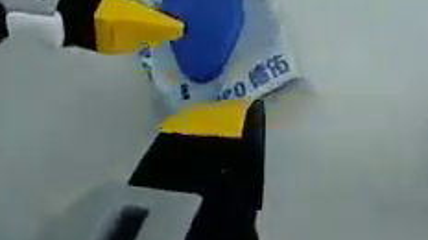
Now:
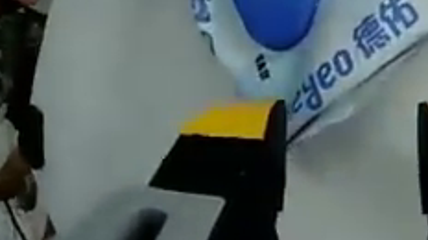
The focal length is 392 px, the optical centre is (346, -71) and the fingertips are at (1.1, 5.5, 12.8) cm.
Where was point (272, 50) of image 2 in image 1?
[193, 81]
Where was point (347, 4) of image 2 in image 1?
[247, 56]
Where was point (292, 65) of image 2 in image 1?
[206, 92]
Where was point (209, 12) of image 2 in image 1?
[150, 50]
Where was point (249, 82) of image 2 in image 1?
[175, 101]
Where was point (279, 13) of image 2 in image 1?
[203, 57]
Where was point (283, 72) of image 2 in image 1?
[198, 95]
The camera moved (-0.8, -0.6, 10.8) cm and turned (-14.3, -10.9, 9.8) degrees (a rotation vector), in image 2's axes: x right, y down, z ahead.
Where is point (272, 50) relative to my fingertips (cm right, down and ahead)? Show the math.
Match in image 1: (193, 81)
Lens distortion: too large to triangulate
Depth ~ 19.2 cm
Right of the camera ~ -3.9 cm
Down from the camera ~ 6.3 cm
Offset = (right, down, depth) - fingertips = (-3.9, 6.3, 19.2) - (1.1, 5.5, 12.8) = (-5.0, 0.8, 6.4) cm
Would closing now pinch that exact spot? no
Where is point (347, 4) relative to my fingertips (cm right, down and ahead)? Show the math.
Match in image 1: (247, 56)
Lens distortion: too large to triangulate
Depth ~ 17.5 cm
Right of the camera = (x - centre x) * depth / focal length = (347 - 346) * 17.5 / 392 = 0.0 cm
Down from the camera = (y - centre y) * depth / focal length = (4 - (-71)) * 17.5 / 392 = 3.3 cm
Offset = (right, down, depth) - fingertips = (0.0, 3.3, 17.5) - (1.1, 5.5, 12.8) = (-1.1, -2.2, 4.7) cm
Would closing now pinch that exact spot? no
